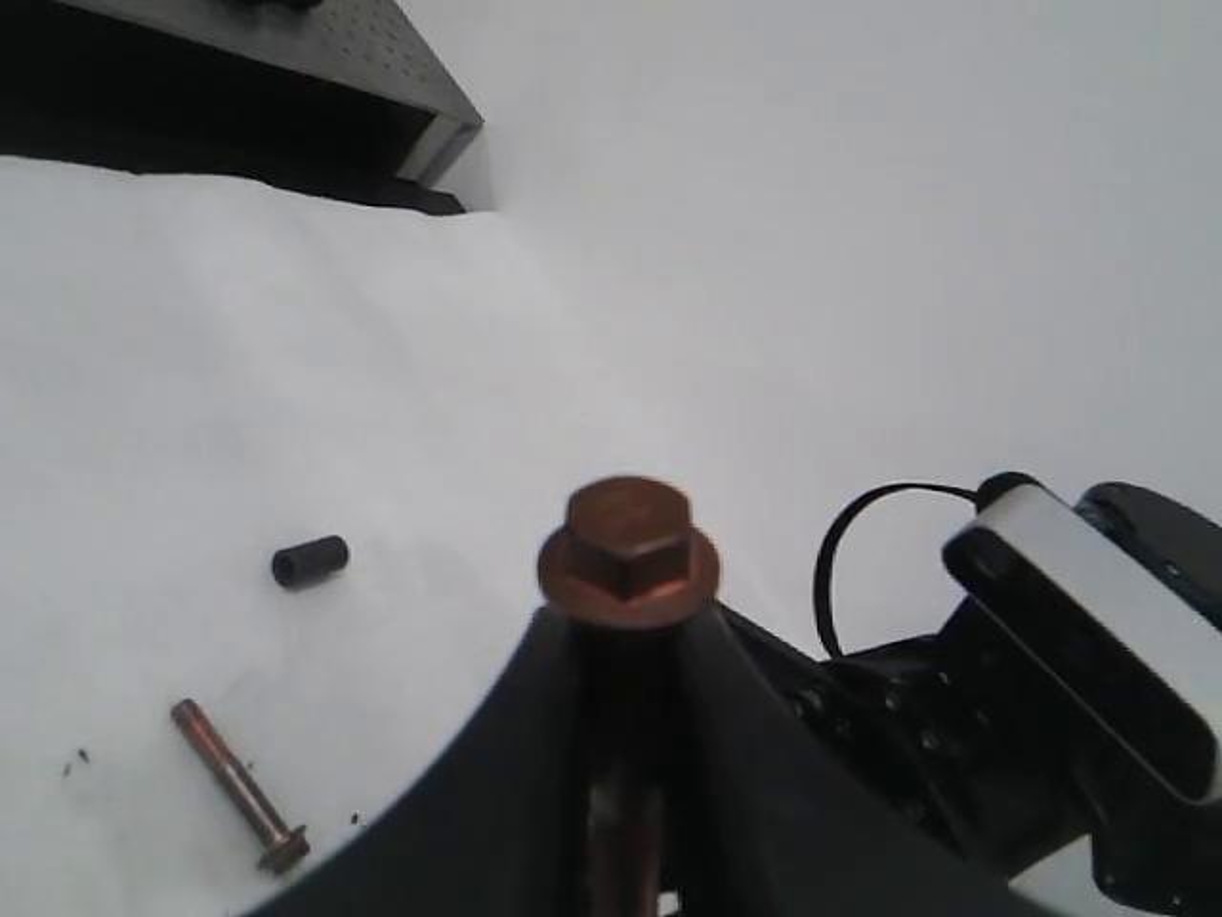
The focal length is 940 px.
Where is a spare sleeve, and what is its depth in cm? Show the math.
Pixel: (310, 562)
Edges: (274, 575), (349, 552)
Size in the image = √((349 − 274)² + (575 − 552)²) = 78 px
Actual size ≈ 3.7 cm
Distance from the camera = focal length × actual size ÷ size in the image = 940 × 3.7 ÷ 78 = 44.6 cm
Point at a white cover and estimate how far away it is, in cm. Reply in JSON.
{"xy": [802, 287], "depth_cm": 74.9}
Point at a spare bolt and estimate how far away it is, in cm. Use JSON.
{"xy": [239, 784], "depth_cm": 34.8}
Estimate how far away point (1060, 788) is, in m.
0.230
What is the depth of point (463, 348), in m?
0.686
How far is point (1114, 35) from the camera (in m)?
0.635
